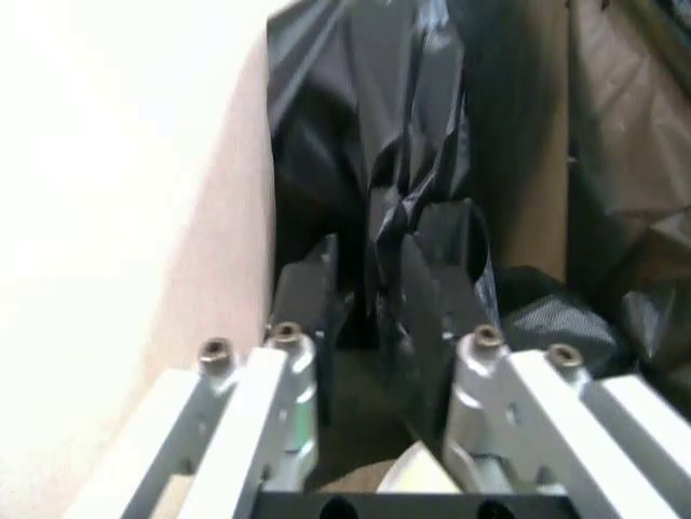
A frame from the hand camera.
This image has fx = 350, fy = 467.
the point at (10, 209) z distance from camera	7.3 inches
